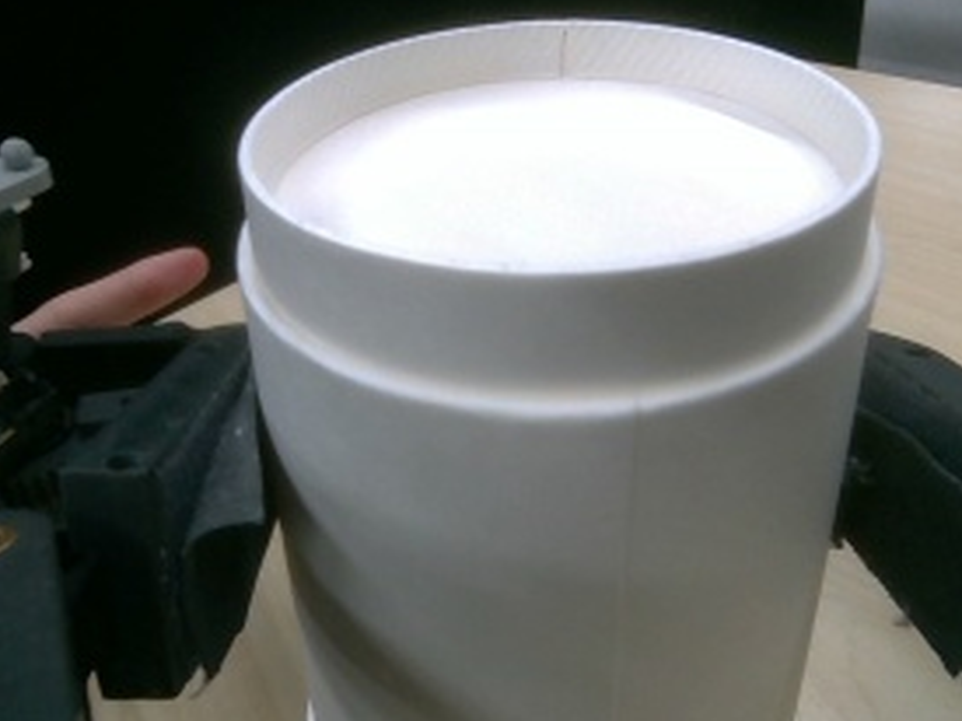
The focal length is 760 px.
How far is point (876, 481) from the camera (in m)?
0.083
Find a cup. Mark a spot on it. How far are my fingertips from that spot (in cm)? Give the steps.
Where the fingertips would meet: pixel (537, 359), depth ≈ 11.2 cm
Cup: pixel (561, 421), depth ≈ 5.6 cm
Ahead = object depth - fingertip depth = 5.6 - 11.2 = -5.6 cm
Right of the fingertips ≈ -0.3 cm
Down from the fingertips ≈ 0.1 cm
Straight-line distance = √(ahead² + right² + down²) = √((-5.6)² + (-0.3)² + 0.1²) = 5.6 cm
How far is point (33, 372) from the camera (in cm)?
18.1
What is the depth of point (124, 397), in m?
0.187
